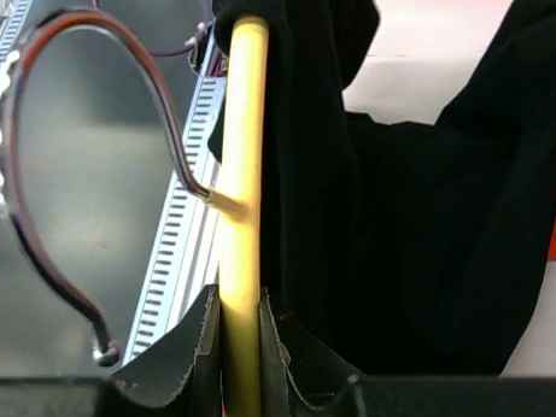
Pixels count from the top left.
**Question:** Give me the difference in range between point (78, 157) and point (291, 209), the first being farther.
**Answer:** 17.0 inches

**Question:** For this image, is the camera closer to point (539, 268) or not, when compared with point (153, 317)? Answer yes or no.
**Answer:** yes

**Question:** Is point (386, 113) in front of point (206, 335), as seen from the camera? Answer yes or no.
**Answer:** no

